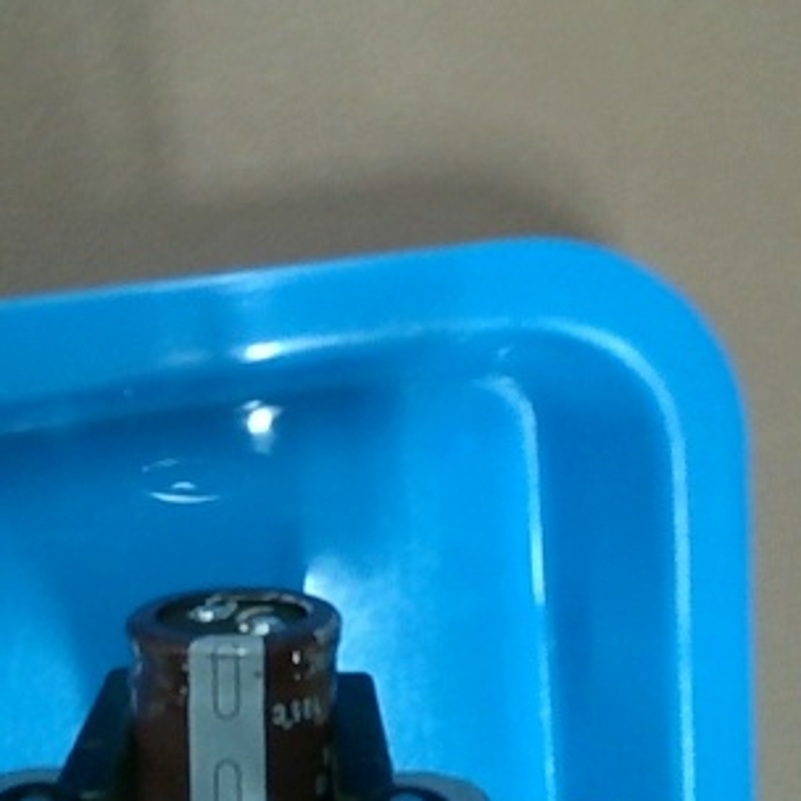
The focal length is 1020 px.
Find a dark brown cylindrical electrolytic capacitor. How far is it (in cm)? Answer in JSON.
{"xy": [233, 678], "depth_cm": 12.5}
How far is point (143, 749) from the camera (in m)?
0.132
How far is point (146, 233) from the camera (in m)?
0.170
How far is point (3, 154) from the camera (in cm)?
16.4
